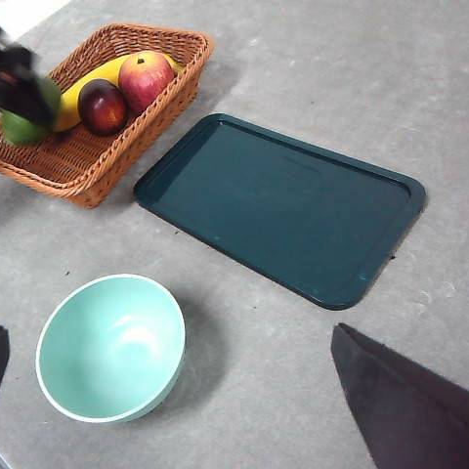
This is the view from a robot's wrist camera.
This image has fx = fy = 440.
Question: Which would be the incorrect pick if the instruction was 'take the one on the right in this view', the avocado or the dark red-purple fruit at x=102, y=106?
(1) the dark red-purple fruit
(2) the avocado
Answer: (2) the avocado

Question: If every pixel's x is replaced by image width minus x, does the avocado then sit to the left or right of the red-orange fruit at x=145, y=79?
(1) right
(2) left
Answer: (1) right

